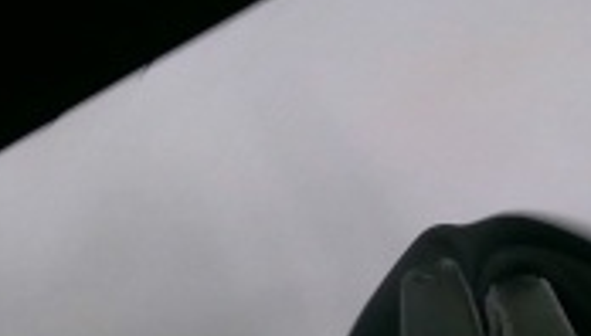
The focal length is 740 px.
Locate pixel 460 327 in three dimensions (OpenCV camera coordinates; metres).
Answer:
(0.020, 0.020, 0.088)

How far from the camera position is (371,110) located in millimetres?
320

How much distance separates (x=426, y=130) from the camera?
29.8cm

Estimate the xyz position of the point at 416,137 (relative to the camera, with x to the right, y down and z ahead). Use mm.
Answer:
(49, -12, 298)

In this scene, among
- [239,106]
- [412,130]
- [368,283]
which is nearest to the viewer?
[368,283]

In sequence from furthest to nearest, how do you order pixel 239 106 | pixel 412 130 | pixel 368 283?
pixel 239 106, pixel 412 130, pixel 368 283

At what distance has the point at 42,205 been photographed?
371 mm

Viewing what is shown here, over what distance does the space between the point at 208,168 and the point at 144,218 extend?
0.118 ft

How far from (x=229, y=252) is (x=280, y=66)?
10.9 centimetres

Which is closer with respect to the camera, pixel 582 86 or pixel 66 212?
pixel 582 86

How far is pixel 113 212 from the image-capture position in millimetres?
347

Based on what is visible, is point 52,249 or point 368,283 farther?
point 52,249

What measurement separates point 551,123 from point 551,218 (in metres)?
0.046

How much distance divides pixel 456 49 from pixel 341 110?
0.057m

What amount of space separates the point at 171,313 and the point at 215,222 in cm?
4.4

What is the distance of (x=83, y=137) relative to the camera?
39.7 centimetres

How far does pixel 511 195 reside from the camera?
10.13 inches

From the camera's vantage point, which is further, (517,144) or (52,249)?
(52,249)

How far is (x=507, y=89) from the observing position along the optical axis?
0.293 m

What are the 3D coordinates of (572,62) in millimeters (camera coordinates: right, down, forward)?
(110, -42, 288)

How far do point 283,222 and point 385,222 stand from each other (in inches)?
1.75

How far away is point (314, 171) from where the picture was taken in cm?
30.9

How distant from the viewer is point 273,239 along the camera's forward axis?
11.55 inches
